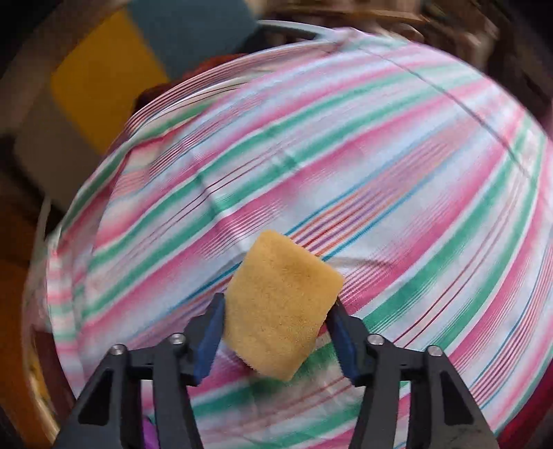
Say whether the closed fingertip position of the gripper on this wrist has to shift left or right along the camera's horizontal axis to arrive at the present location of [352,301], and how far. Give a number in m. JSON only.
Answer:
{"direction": "right", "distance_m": 0.047}

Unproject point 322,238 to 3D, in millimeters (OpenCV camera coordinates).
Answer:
(32, -2, 141)

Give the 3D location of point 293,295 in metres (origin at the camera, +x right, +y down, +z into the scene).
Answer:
(0.009, 0.025, 0.098)

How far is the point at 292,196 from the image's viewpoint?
0.158 m

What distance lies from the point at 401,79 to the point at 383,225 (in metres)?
0.231

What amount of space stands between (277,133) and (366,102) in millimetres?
108

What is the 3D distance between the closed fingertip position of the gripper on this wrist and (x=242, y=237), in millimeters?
54

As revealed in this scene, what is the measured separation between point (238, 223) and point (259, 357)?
0.326ft

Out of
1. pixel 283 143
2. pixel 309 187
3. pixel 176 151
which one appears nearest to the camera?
pixel 309 187

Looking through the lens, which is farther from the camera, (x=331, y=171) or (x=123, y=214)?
(x=123, y=214)

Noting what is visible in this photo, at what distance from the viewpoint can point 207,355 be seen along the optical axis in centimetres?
7.6

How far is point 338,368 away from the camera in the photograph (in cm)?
11.0

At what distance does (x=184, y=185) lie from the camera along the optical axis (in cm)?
19.0

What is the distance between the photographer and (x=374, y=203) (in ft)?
0.461

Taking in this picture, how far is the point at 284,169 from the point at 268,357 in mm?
139

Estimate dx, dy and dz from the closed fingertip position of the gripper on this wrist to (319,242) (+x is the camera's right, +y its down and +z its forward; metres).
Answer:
(0.029, -0.036, 0.012)

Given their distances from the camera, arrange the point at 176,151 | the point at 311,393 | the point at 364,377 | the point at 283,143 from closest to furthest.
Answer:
the point at 364,377 < the point at 311,393 < the point at 283,143 < the point at 176,151

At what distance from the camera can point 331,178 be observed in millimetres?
156

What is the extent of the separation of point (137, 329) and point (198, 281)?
0.267 feet

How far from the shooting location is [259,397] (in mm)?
113

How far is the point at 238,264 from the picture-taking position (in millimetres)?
150

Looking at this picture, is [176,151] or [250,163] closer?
[250,163]

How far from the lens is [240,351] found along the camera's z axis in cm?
10.1

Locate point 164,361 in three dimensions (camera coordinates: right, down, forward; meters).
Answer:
(-0.040, 0.044, 0.061)

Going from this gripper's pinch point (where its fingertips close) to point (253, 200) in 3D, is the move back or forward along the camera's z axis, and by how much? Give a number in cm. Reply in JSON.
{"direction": "forward", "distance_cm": 3.6}

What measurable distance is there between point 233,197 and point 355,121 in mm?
137

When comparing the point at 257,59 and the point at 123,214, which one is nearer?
the point at 123,214
